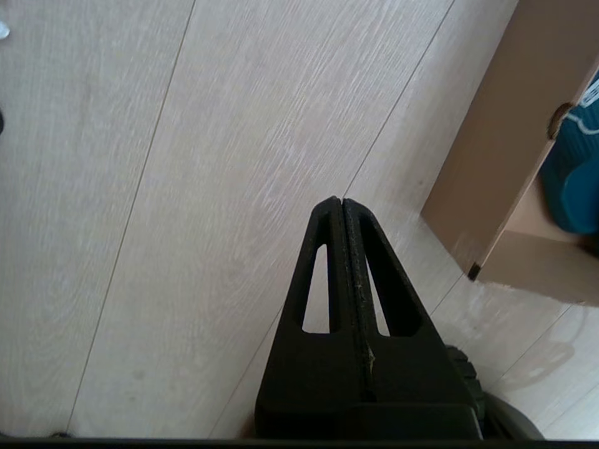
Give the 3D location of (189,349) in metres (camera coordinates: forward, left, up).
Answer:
(0.476, 0.129, -0.147)

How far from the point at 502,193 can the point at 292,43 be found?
0.21 meters

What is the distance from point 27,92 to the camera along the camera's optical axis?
318 millimetres

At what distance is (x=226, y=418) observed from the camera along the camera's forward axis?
54.8 centimetres

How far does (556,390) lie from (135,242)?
0.67 metres

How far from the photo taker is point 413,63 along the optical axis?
0.35 metres

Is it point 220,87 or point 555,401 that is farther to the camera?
point 555,401

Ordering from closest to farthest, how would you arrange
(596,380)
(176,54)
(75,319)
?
1. (176,54)
2. (75,319)
3. (596,380)

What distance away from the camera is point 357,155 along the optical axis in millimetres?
384

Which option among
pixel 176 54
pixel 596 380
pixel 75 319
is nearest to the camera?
pixel 176 54

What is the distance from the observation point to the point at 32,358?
0.45 metres

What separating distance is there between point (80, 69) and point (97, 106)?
2.9cm

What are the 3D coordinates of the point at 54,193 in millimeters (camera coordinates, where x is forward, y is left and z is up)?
(357, 215, 27)

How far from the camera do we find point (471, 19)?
33.9 centimetres

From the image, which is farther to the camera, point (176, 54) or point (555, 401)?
point (555, 401)

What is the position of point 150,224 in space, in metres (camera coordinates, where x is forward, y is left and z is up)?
(0.385, 0.141, -0.001)

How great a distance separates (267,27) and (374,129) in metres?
0.13

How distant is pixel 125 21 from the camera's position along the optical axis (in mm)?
300

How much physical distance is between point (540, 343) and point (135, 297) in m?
0.55

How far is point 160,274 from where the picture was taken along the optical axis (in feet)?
1.36

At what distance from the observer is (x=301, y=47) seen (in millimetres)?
328

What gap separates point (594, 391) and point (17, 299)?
830 millimetres

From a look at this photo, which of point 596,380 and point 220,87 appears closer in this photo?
point 220,87
